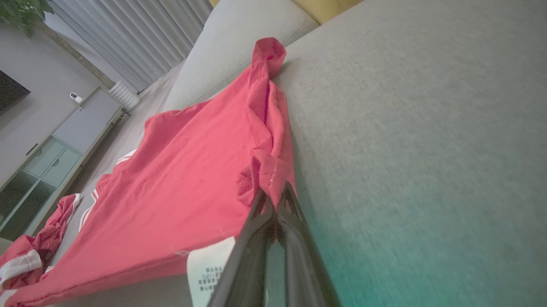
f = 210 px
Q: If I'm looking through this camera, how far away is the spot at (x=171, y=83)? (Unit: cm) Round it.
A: Close to 274 centimetres.
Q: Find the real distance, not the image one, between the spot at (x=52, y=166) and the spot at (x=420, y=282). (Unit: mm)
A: About 2697 millimetres apart.
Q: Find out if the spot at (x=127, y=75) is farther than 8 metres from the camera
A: Nope.
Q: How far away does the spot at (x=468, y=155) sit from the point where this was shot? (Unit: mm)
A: 119 millimetres from the camera.
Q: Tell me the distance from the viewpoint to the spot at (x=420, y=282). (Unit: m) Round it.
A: Roughly 0.10 metres from the viewpoint.
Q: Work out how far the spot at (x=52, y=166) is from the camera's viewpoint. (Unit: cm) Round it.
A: Looks like 182 centimetres.
